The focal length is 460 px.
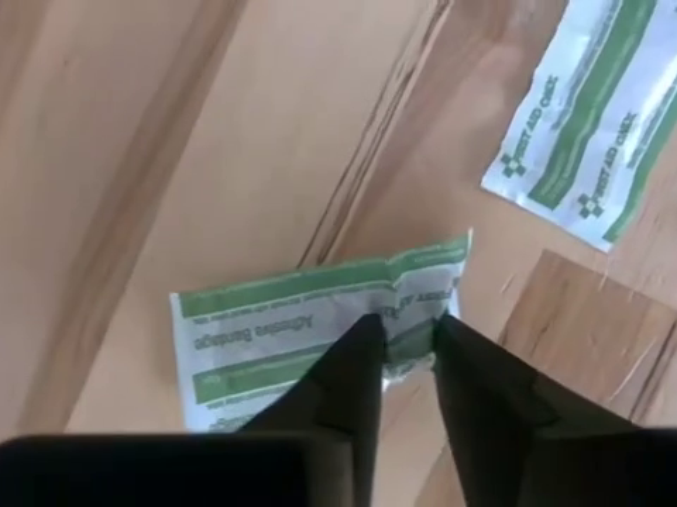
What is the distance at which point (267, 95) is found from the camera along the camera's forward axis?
83mm

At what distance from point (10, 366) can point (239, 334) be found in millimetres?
44

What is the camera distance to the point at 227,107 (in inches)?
3.30

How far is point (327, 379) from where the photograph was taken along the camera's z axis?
0.236 ft

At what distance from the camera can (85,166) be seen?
0.08m

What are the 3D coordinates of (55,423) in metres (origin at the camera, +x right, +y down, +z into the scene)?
(-0.055, 0.033, 0.093)

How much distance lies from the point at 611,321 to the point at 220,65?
0.09 m

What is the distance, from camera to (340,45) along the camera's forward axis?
8.1 centimetres

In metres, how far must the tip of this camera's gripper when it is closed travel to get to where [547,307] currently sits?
0.03

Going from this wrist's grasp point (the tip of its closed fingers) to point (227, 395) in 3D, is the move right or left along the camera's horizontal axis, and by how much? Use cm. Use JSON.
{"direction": "left", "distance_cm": 3.9}

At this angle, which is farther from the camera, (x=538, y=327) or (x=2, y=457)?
(x=538, y=327)

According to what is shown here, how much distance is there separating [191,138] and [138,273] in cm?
2.7

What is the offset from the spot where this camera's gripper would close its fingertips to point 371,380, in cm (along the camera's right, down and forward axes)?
(-1.2, 0.3, -3.0)

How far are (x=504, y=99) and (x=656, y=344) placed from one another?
0.06m

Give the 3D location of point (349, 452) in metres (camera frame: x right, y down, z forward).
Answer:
(0.001, 0.025, 0.056)

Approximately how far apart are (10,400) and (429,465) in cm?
8.4

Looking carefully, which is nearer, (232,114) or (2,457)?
(2,457)

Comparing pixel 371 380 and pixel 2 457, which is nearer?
pixel 2 457

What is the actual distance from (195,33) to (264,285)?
4.6 cm

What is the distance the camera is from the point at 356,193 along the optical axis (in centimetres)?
8.6

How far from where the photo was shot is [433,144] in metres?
0.08

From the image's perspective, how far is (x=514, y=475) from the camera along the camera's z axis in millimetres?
61

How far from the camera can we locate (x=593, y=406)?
0.201 feet

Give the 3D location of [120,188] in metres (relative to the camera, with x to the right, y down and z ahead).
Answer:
(-0.039, -0.012, 0.084)
